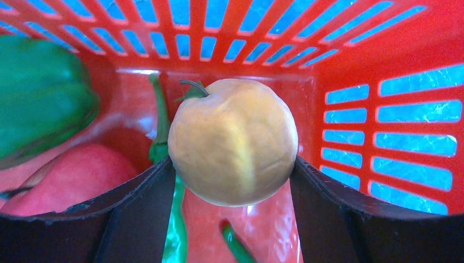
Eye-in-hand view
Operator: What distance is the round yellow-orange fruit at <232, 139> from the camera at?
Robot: 0.108 m
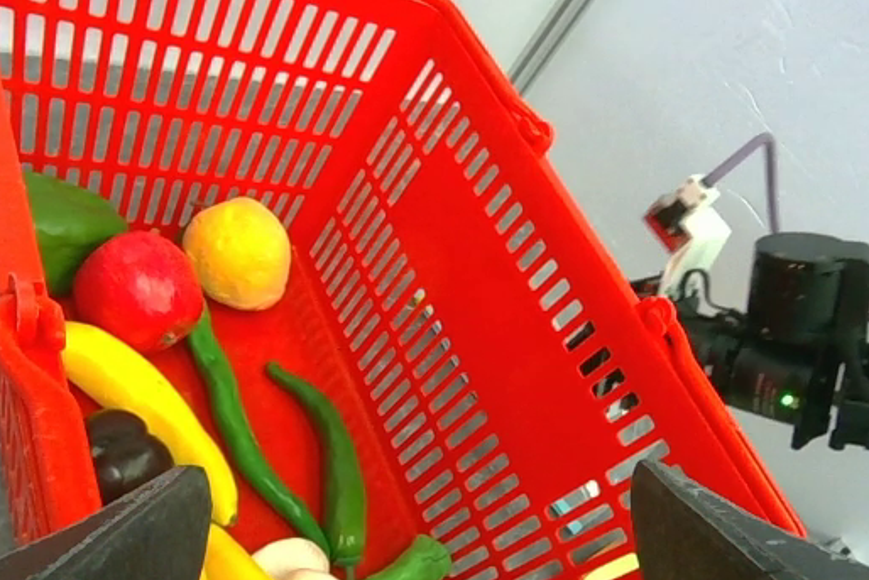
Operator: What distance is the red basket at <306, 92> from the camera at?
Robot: 0.514 m
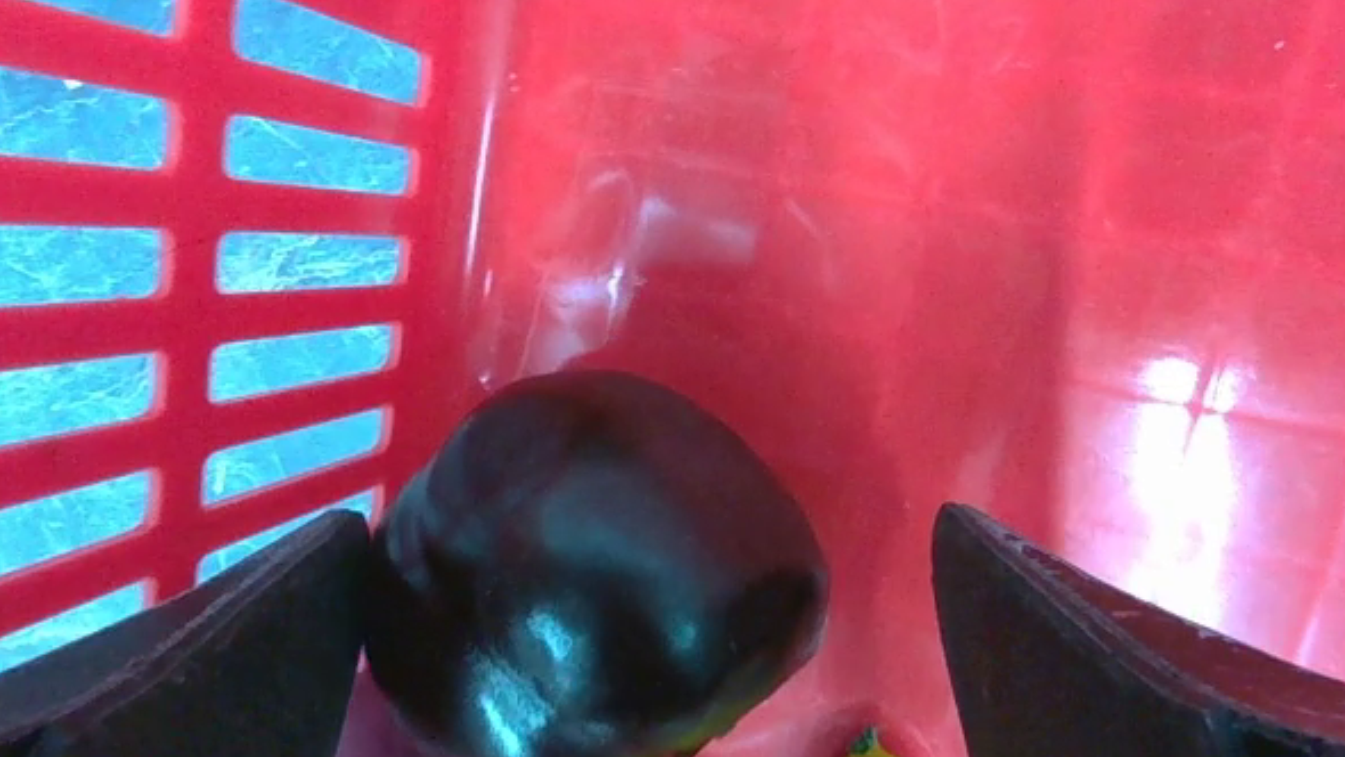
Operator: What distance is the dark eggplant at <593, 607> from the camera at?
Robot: 0.119 m
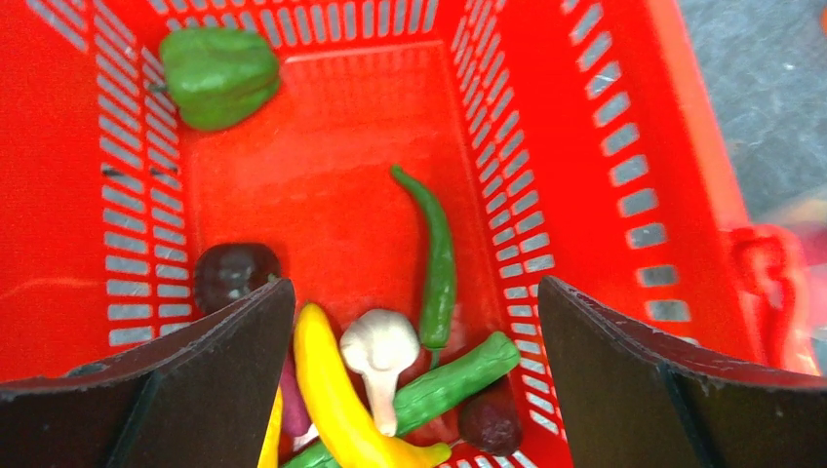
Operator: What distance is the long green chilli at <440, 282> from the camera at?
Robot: 0.342 m
